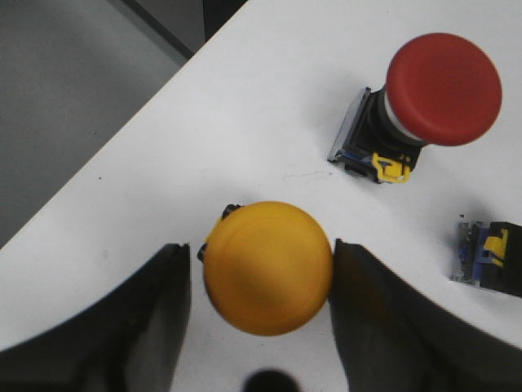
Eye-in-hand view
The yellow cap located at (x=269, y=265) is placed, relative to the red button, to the left in this shot.
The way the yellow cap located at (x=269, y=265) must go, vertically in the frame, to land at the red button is up.
